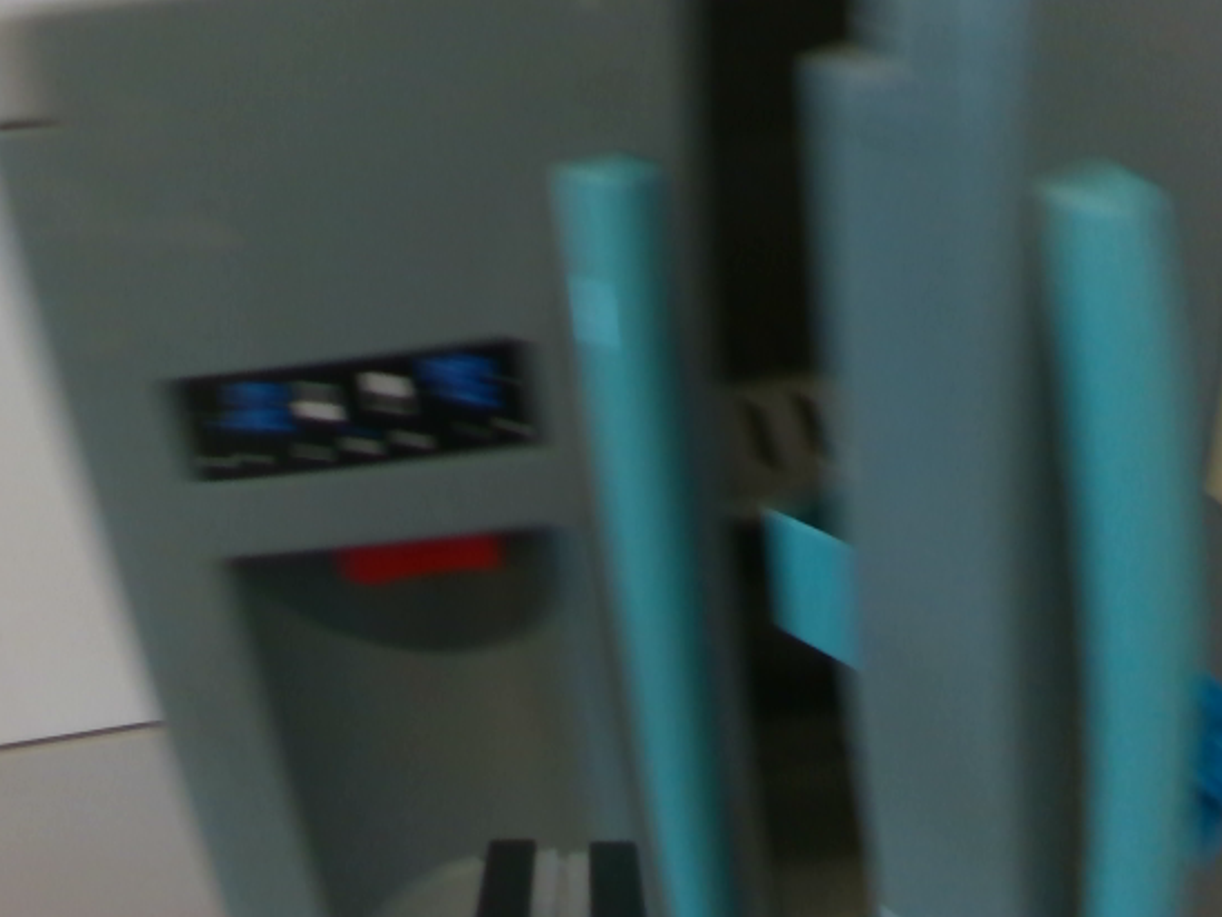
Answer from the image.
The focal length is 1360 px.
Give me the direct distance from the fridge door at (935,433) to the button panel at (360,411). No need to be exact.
Approximately 14 cm.

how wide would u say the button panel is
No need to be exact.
I'd estimate 3 cm.

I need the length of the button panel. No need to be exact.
Somewhere around 9 cm.

